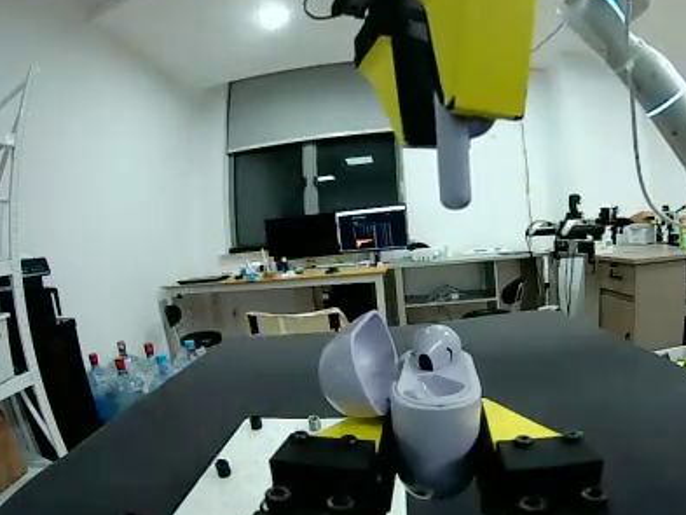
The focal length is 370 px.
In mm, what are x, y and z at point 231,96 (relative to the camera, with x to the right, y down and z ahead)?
(-1104, -1451, 3085)

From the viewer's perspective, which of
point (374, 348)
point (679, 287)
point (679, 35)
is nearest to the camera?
point (374, 348)

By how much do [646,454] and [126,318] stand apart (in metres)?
2.63

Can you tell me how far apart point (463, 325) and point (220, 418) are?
17.83 inches

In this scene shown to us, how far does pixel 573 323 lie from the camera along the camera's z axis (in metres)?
0.52

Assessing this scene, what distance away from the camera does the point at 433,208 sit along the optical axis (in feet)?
8.71

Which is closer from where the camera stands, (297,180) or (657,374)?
(657,374)

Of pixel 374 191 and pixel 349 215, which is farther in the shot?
pixel 374 191

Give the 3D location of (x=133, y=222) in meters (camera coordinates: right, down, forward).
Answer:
(-1.516, -0.244, 2.311)

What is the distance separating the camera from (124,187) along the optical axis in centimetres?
223.0

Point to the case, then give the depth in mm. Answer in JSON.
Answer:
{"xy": [435, 416], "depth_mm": 80}

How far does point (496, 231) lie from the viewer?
8.338ft

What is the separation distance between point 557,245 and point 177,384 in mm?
2134

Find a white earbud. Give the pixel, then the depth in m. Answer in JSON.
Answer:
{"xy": [456, 164], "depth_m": 0.074}

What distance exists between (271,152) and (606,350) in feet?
10.04

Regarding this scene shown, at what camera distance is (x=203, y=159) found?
10.116 feet

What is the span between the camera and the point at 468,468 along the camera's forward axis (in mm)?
84

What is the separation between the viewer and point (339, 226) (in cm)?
268.3

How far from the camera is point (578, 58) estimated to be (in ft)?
7.58
